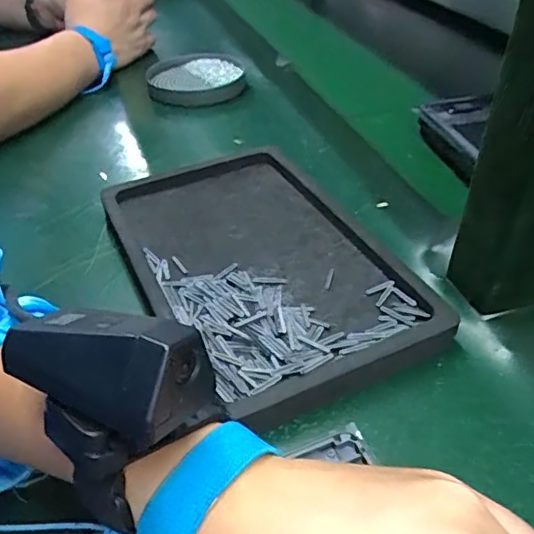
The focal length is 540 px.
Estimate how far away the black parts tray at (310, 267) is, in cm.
37.4
